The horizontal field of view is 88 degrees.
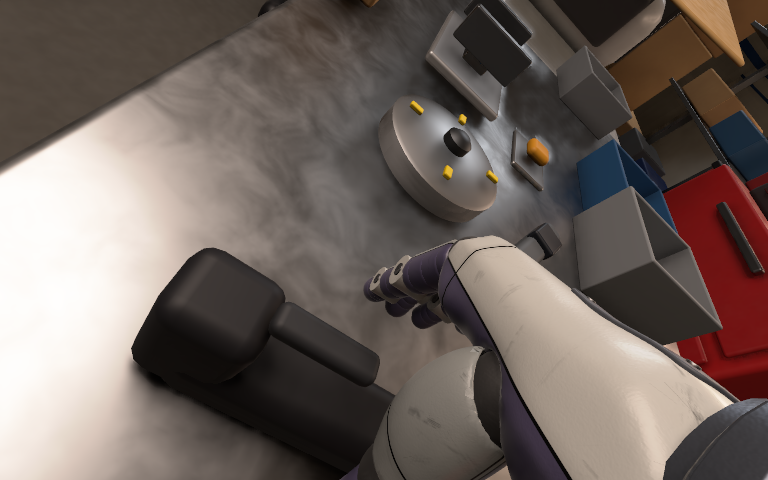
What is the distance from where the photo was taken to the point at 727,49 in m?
1.052

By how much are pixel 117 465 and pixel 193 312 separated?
10.1 cm

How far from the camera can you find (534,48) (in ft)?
5.212

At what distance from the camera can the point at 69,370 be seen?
20.5cm

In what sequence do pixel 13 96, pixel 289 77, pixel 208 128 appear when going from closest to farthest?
pixel 208 128, pixel 289 77, pixel 13 96

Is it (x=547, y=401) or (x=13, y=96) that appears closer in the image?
(x=547, y=401)

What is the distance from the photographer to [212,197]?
303 mm

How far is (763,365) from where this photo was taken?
1002 millimetres

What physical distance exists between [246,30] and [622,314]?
2.134ft

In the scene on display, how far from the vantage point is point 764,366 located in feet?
3.284

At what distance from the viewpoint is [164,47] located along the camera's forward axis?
57.26 inches

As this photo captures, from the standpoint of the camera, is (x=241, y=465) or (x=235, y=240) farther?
(x=235, y=240)

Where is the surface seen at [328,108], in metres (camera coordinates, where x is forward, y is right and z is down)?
(0.444, -0.062, -0.147)

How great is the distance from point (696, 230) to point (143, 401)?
166.1cm

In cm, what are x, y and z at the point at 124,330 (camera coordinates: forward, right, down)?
(22.8, -14.9, 5.2)

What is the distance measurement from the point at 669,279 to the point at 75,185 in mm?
669

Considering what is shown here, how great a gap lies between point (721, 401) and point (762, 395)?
1.433m

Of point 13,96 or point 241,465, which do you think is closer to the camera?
point 241,465

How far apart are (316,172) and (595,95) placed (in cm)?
99.7

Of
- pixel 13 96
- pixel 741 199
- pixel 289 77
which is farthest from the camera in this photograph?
pixel 741 199

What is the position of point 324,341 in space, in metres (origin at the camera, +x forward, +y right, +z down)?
(0.188, -0.028, 0.048)

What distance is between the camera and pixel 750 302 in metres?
1.091

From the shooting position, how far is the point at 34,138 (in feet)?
3.430
